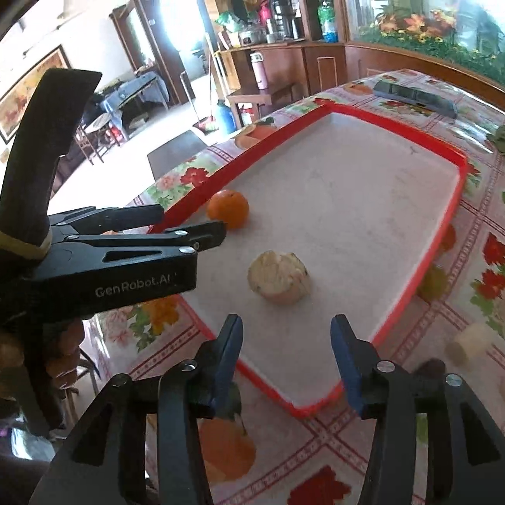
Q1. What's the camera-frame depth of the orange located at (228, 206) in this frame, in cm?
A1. 19.4 cm

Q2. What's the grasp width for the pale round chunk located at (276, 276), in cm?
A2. 3.5 cm

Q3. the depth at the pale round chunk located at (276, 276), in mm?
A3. 150 mm

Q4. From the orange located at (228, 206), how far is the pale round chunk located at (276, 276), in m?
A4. 0.082 m

